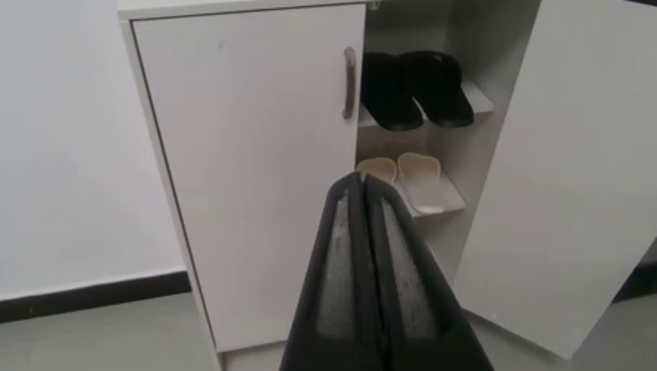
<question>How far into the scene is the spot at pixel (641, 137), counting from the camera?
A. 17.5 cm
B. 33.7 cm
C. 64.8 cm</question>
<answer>C</answer>
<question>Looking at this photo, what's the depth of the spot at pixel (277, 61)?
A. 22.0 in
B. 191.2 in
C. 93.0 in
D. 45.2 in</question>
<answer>A</answer>
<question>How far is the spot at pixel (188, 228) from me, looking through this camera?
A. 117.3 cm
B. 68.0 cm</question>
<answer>B</answer>
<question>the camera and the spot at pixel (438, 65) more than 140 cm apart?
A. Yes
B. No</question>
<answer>B</answer>
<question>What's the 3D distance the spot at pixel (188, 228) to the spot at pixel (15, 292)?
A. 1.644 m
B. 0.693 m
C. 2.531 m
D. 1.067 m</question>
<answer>B</answer>
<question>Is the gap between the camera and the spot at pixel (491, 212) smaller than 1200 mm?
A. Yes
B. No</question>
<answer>A</answer>
